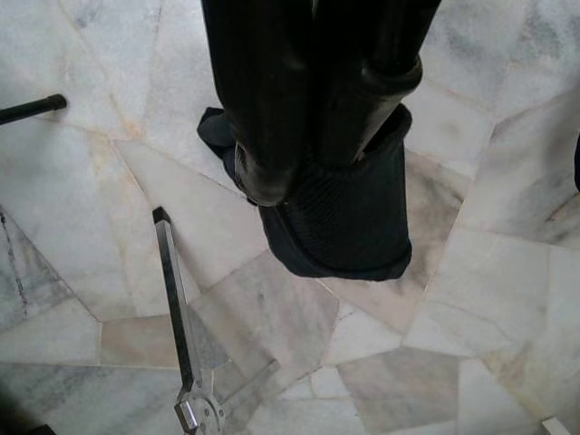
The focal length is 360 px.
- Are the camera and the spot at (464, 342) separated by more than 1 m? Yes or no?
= no
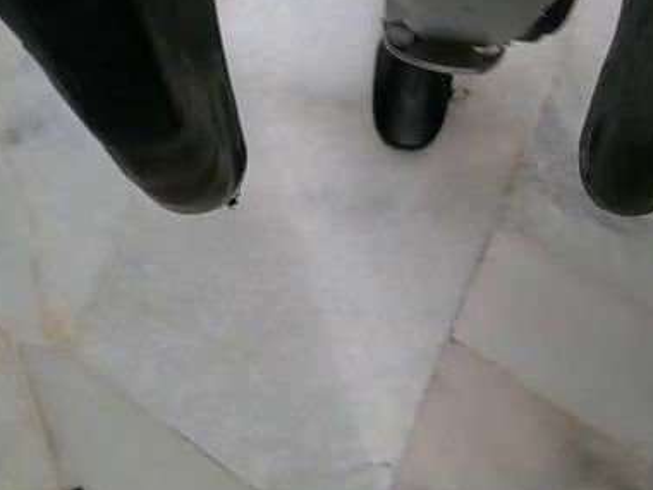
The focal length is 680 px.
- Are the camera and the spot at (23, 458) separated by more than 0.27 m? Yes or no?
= yes
